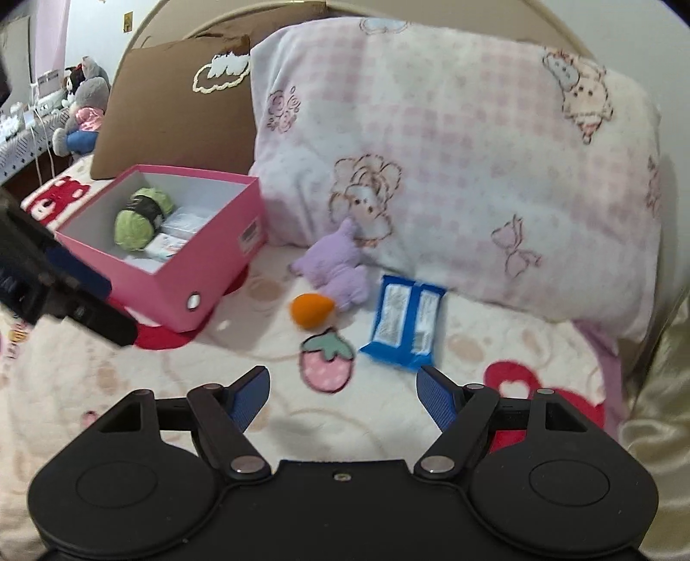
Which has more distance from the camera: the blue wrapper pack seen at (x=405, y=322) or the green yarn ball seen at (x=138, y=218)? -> The green yarn ball.
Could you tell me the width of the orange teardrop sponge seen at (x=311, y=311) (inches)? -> About 1.8 in.
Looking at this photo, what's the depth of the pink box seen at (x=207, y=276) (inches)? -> About 14.4 in.
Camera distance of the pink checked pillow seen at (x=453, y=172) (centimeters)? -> About 37.0 cm.
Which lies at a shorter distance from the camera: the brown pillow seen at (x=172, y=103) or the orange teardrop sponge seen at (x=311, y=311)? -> The orange teardrop sponge.
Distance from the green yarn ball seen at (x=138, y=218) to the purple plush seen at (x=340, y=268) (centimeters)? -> About 33.8 cm.
